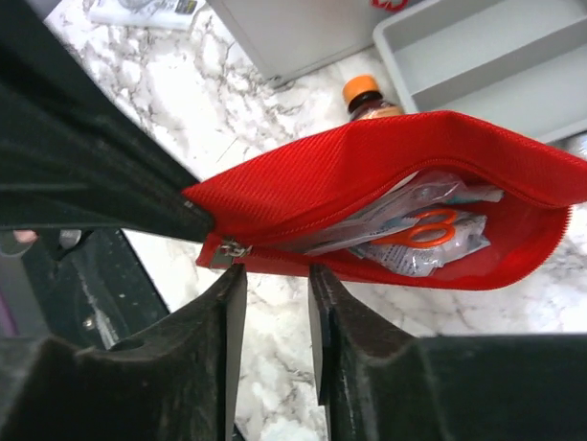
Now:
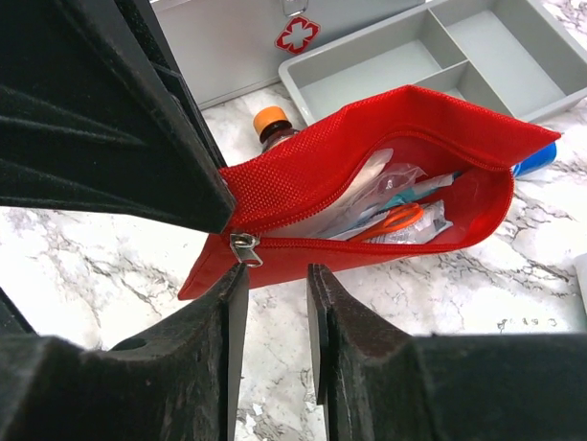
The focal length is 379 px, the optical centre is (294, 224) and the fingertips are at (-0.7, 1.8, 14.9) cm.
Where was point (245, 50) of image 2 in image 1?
[338, 14]
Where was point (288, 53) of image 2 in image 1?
[385, 12]
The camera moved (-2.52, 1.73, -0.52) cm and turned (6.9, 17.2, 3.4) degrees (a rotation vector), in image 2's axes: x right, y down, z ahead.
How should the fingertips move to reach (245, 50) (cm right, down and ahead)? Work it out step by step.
Match in image 1: (338, 14)
Lens distortion: small
With the camera's turn undone = (338, 14) rotated by (-6.9, -17.2, -3.4) degrees = (213, 69)
Parallax in x = 213 − 245 = -32 px
Pixels from centre = 213 − 294 = -81 px
Depth = (focal length × move right − pixels from centre × move ahead) ÷ parallax = (379 × (-2.52) − (-81) × (-0.52)) ÷ (-32) = (-955.08 − 42.12) ÷ (-32) = -997.2 ÷ (-32) = 31.2 cm
Right of the camera = (x − centre x) × depth ÷ focal length = (245 − 294) × 31.2 ÷ 379 = -4.0 cm
Down from the camera = (y − centre y) × depth ÷ focal length = (50 − 224) × 31.2 ÷ 379 = -14.3 cm
From the fingertips = (right, down, depth) − fingertips = (-4.0, -14.3, 31.2) − (-0.7, 1.8, 14.9) = (-3.3, -16.1, 16.3) cm
Would closing now pinch that exact spot? no
